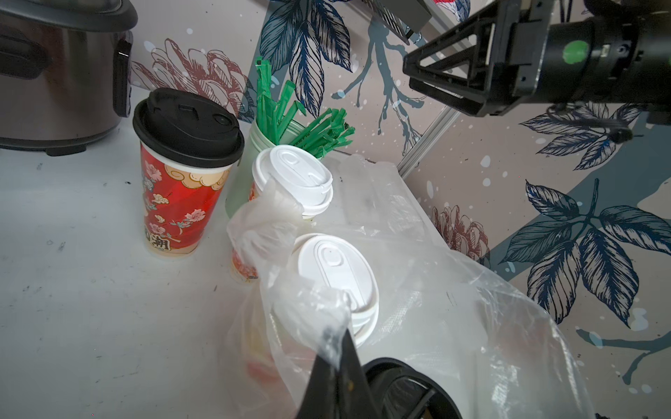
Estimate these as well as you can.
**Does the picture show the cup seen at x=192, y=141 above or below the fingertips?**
above

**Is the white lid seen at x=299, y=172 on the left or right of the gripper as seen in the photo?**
left

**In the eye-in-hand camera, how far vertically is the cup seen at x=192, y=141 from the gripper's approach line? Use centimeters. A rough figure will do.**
up by 4

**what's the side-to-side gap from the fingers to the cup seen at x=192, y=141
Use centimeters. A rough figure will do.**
left by 12

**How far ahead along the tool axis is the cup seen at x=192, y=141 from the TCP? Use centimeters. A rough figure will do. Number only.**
13

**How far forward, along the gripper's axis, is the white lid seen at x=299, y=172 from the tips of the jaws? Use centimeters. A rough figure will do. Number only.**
17

